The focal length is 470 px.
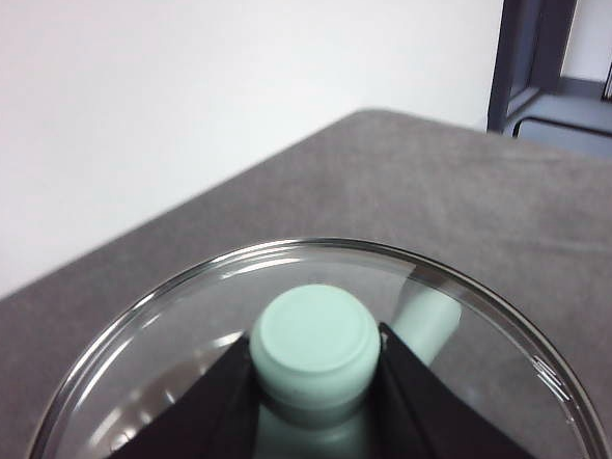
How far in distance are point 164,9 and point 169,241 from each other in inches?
10.02

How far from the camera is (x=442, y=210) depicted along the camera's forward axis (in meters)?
0.57

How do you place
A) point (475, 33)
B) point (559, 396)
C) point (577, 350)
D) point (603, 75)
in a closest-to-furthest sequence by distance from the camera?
1. point (559, 396)
2. point (577, 350)
3. point (475, 33)
4. point (603, 75)

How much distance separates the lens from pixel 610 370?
373mm

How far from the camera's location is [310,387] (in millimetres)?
97

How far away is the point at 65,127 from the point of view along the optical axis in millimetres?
481

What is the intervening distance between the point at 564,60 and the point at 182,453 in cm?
337.9

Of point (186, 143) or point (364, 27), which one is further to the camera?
point (364, 27)

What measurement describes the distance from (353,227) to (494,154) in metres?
0.28

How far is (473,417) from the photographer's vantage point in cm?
7.8

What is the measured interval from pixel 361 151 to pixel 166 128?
0.29 meters

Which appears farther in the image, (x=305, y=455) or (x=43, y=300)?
(x=43, y=300)

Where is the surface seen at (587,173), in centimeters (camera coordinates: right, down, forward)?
(37.6, -7.4, 62.5)

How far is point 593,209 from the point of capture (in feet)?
1.83

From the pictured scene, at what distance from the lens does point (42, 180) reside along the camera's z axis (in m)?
0.48

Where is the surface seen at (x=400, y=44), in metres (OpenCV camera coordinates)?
(0.179, -0.350, 0.888)

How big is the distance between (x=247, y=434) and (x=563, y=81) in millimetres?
3360

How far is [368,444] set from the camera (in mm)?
109

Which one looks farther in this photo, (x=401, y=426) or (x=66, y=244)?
(x=66, y=244)

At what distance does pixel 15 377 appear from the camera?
403 millimetres

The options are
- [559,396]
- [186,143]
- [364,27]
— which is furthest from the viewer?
[364,27]

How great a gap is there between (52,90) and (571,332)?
1.726 feet

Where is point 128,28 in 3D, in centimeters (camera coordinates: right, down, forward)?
(-18.4, -20.8, 49.4)
